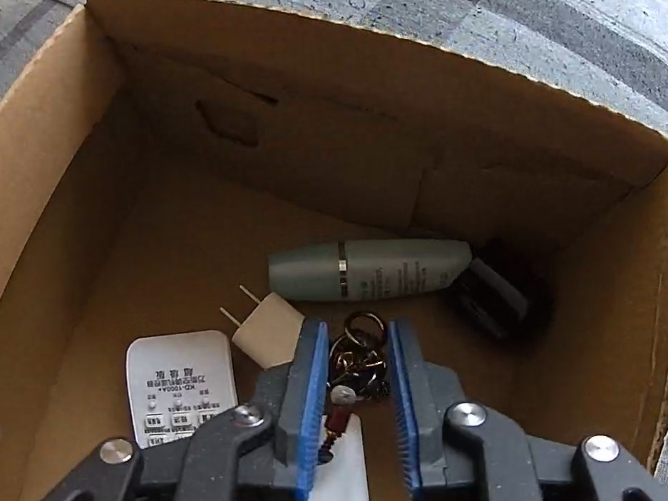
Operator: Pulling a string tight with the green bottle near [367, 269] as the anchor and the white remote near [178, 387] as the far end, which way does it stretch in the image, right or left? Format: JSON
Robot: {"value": "left"}
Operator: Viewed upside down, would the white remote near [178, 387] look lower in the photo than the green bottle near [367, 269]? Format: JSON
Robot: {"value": "no"}
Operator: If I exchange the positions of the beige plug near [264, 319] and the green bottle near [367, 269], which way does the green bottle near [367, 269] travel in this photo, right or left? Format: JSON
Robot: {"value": "left"}
